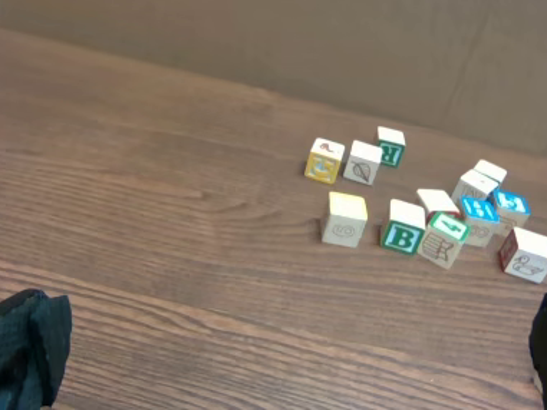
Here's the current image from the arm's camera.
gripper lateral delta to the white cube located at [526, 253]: 199 millimeters to the right
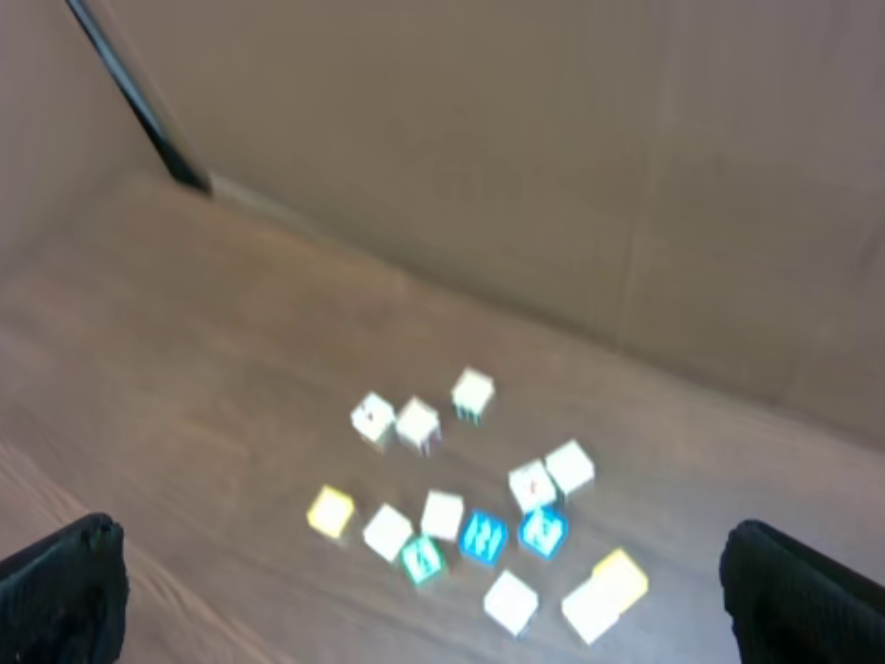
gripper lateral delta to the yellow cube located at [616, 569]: 129 millimeters to the right
